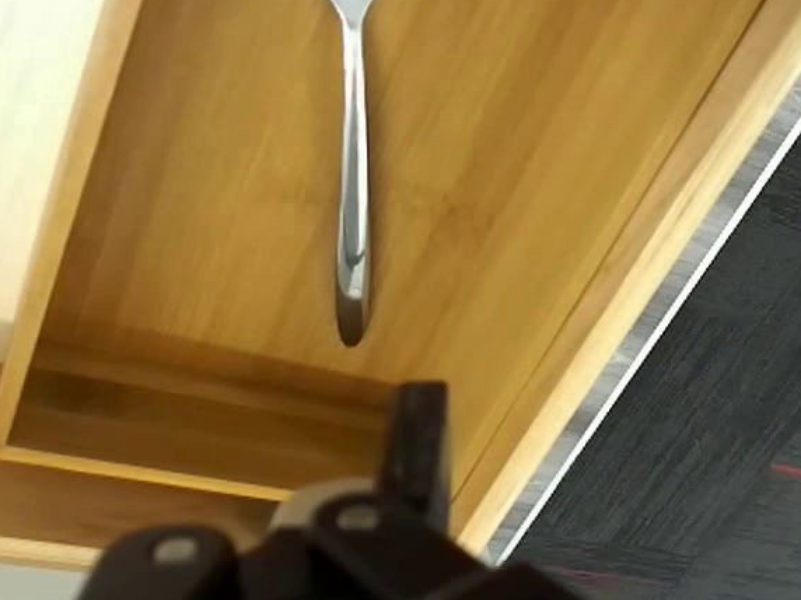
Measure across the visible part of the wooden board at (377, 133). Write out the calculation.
Physical size ≈ 15.9 cm
Opposite edges: (95, 53), (645, 209)
Apparent size = √((645 - 95)² + (209 - 53)²) = 572 px
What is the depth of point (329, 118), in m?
0.333
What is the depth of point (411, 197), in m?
0.359
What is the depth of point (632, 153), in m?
0.320
